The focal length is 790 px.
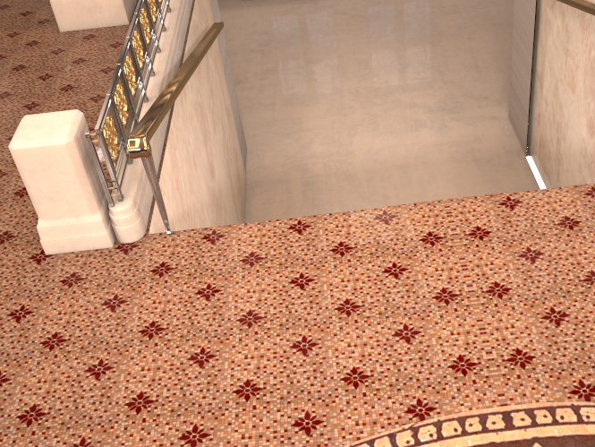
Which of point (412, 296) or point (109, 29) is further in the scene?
point (109, 29)

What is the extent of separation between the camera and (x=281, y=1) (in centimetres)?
1625

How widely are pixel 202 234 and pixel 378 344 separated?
5.17ft

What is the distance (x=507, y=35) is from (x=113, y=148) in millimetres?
10301

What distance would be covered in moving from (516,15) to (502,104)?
177 cm

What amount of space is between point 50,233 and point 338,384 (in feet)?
7.42

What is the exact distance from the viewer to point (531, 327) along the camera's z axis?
13.8ft

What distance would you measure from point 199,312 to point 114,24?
458cm

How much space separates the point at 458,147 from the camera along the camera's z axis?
11184mm

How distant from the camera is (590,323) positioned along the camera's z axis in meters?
4.16

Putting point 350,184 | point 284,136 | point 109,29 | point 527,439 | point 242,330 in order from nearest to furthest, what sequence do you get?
point 527,439 < point 242,330 < point 109,29 < point 350,184 < point 284,136

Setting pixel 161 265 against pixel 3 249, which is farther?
pixel 3 249

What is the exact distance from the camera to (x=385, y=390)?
157 inches

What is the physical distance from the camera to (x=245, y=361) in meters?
4.28

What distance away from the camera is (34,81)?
745 cm

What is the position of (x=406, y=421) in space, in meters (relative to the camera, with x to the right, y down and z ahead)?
(0.54, 0.97, 3.81)

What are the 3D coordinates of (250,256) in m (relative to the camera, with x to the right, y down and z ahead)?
(-0.30, 0.21, 5.01)

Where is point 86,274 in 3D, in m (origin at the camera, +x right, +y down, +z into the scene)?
(-1.33, 0.33, 5.08)

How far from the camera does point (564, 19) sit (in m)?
8.68

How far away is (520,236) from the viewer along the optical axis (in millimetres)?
4816

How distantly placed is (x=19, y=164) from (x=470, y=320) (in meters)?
2.84

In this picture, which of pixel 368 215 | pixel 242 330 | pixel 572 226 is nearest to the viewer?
pixel 242 330
